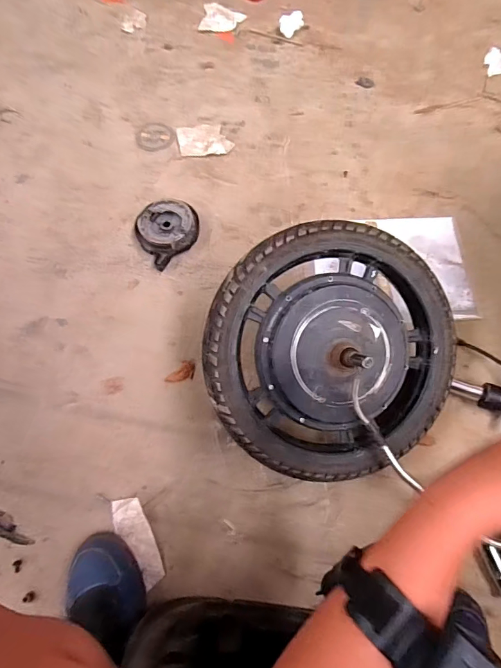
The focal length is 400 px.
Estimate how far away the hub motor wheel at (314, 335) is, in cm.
59.1
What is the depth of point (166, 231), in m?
0.758
